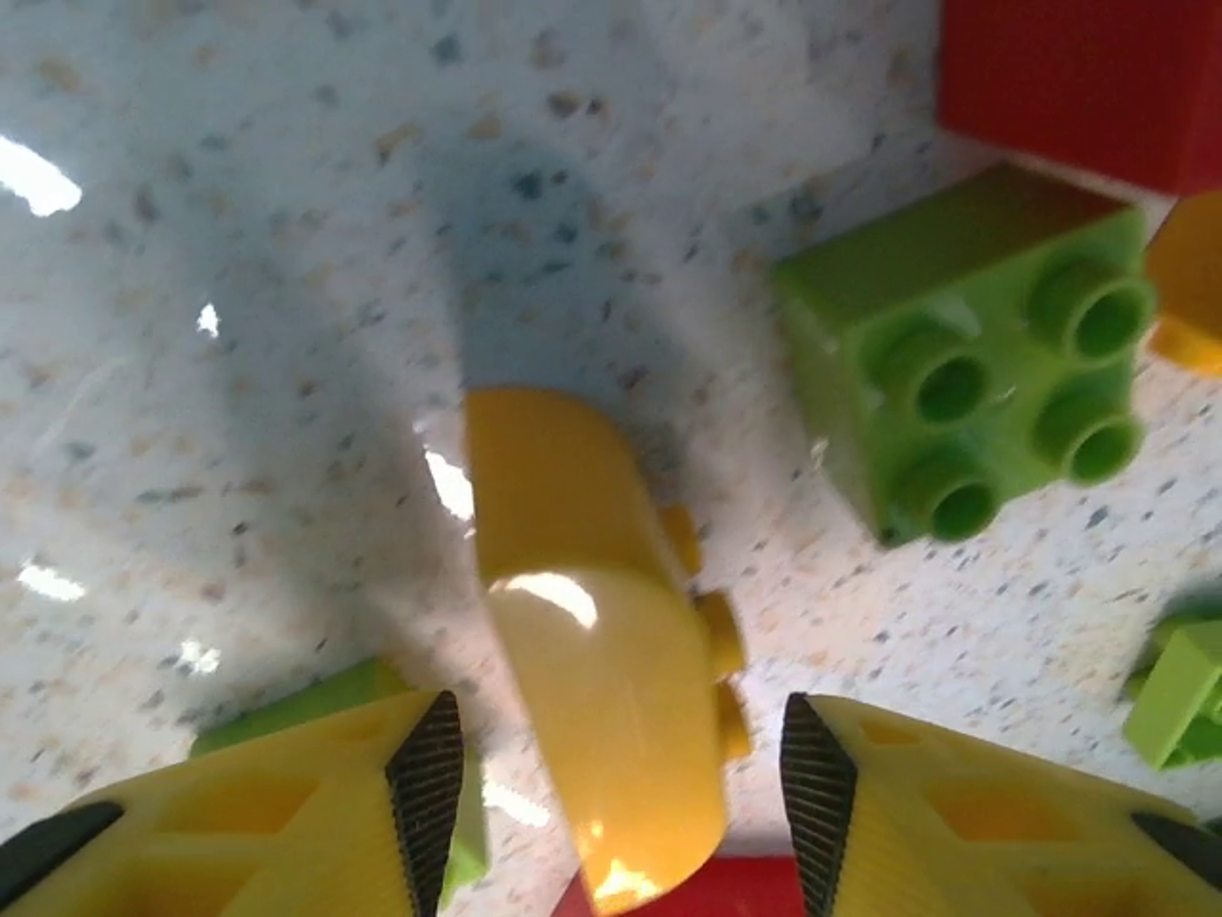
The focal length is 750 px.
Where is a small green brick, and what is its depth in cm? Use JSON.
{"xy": [965, 329], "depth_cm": 7.1}
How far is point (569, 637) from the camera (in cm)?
6.7
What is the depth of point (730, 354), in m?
0.090
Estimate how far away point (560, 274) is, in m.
0.081
